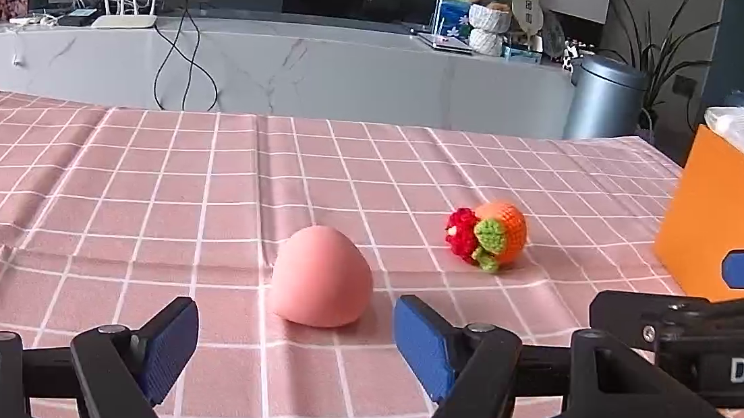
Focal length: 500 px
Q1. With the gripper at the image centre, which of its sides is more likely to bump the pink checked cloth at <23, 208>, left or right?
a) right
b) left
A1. b) left

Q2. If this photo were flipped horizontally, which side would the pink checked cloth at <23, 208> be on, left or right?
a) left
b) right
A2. b) right

